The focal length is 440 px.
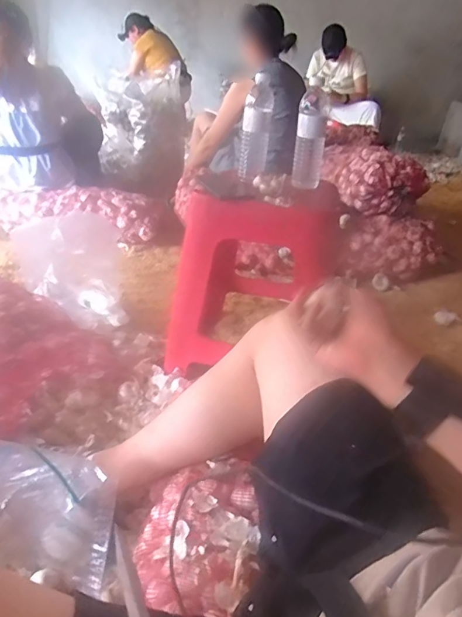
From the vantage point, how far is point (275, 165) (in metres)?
2.07

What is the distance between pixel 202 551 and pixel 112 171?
2.26 m

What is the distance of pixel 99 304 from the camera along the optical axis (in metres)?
1.28

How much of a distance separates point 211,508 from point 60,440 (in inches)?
15.97

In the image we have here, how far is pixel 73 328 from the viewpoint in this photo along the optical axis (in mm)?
1119

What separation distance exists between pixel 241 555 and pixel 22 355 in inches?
27.34

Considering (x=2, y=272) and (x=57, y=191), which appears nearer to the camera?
(x=2, y=272)

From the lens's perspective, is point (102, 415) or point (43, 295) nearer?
point (102, 415)

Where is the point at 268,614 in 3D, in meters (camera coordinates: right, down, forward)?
(0.031, 0.248, 0.360)

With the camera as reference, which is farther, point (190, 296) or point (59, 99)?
point (59, 99)

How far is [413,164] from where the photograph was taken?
173.4 centimetres

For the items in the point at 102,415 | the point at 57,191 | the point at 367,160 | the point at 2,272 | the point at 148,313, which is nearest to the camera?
the point at 102,415

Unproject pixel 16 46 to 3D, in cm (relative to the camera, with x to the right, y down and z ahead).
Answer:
(-89.4, -109.1, 184.8)

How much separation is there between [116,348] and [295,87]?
1680 millimetres

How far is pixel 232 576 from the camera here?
1.823 ft

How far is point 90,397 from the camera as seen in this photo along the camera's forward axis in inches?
38.04

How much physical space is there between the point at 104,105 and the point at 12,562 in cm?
243.7

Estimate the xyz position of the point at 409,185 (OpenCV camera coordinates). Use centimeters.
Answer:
(69.5, -47.9, 172.5)

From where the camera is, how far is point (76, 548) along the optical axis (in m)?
0.68

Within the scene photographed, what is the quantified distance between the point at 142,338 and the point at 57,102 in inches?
57.76

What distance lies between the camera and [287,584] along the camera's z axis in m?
0.38

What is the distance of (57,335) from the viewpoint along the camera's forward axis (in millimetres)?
1089

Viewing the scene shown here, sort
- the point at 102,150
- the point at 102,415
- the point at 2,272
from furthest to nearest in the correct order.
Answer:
1. the point at 102,150
2. the point at 2,272
3. the point at 102,415
